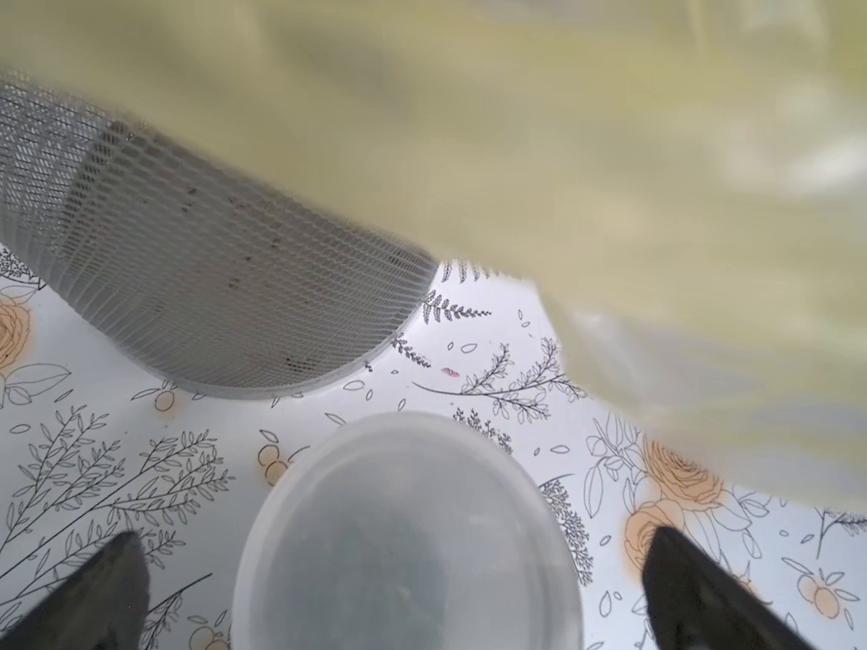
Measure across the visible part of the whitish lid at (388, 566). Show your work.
Actual size ≈ 6.5 cm
Edge pixels: (238, 566), (575, 566)
Size in the image = 575 − 238 = 337 px
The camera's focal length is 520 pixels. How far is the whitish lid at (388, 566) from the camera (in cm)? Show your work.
Depth = focal length × actual size / size in the image = 520 × 6.5 / 337 = 10.0 cm
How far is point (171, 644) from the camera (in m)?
0.188
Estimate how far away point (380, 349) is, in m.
0.252
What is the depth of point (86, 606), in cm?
7.7
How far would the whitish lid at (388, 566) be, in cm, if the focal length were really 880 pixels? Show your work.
Depth = focal length × actual size / size in the image = 880 × 6.5 / 337 = 17.0 cm
